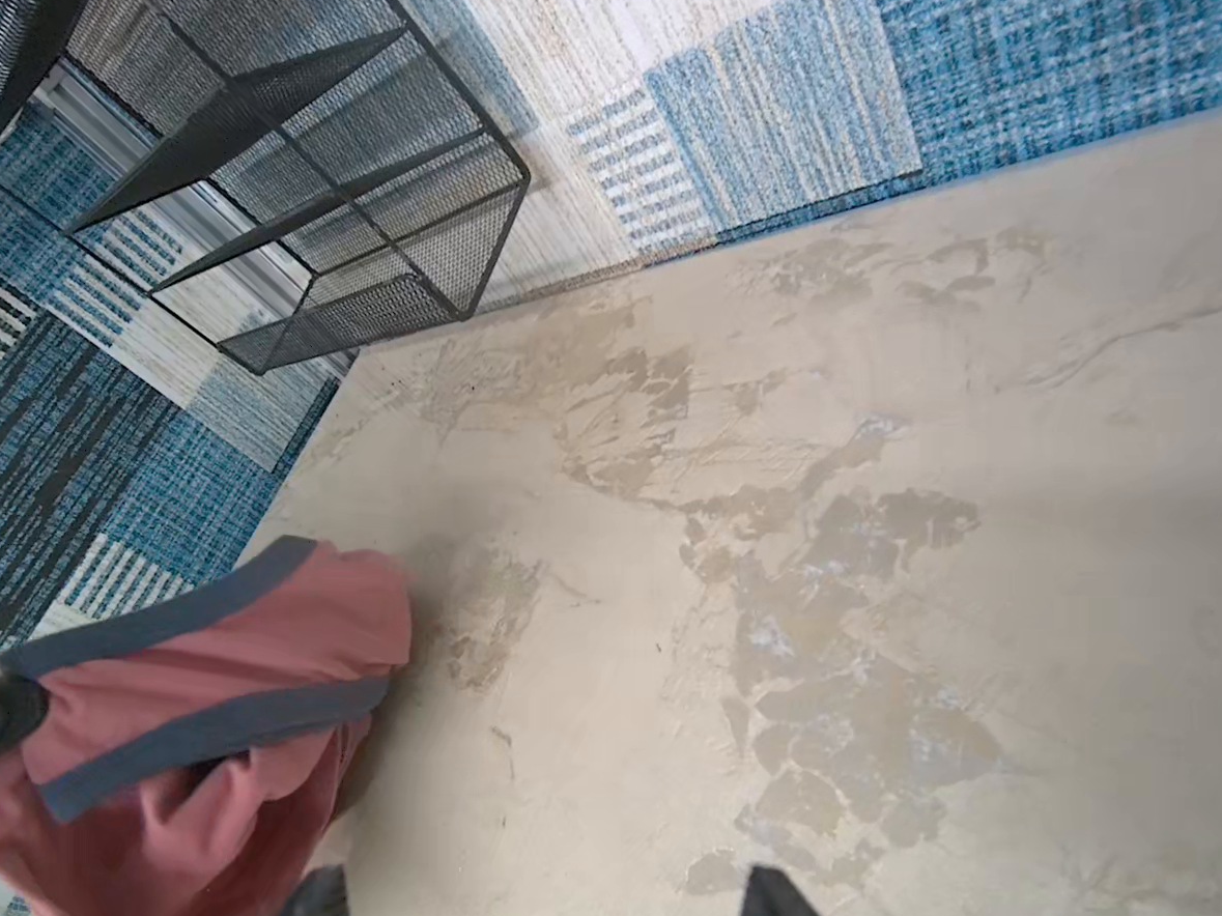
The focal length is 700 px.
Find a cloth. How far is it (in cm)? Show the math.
Position in the image: (157, 810)
Edges: (68, 632), (315, 844)
Size in pixels = √((315 − 68)² + (844 − 632)²) = 326 px
Actual size ≈ 14.9 cm
Distance = focal length × actual size ÷ size in pixels = 700 × 14.9 ÷ 326 = 32.0 cm
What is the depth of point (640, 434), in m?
0.411
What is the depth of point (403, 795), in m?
0.379
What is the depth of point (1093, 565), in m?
0.233
